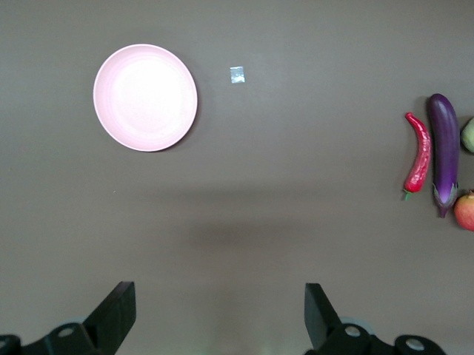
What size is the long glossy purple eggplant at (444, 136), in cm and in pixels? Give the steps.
True span: about 22.4 cm
Opposite edges: (441, 94), (449, 208)
Apparent span = sqrt((449 - 441)^2 + (208 - 94)^2) = 114 px
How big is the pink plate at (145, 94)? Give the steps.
True span: about 19.8 cm
Opposite edges: (107, 59), (183, 135)
Apparent span = sqrt((183 - 107)^2 + (135 - 59)^2) = 107 px
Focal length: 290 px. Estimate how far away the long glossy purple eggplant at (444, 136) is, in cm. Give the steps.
Distance from the camera = focal length * true span / apparent span = 290 * 22.4 / 114 = 57.0 cm
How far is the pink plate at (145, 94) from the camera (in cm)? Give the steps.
Distance from the camera = focal length * true span / apparent span = 290 * 19.8 / 107 = 53.7 cm
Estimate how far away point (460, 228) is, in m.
0.60
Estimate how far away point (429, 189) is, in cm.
59.1
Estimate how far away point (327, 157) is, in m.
0.58
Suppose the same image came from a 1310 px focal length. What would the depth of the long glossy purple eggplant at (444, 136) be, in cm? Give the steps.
Distance from the camera = focal length * true span / apparent span = 1310 * 22.4 / 114 = 257.4 cm
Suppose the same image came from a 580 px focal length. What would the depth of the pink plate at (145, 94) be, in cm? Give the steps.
Distance from the camera = focal length * true span / apparent span = 580 * 19.8 / 107 = 107.3 cm
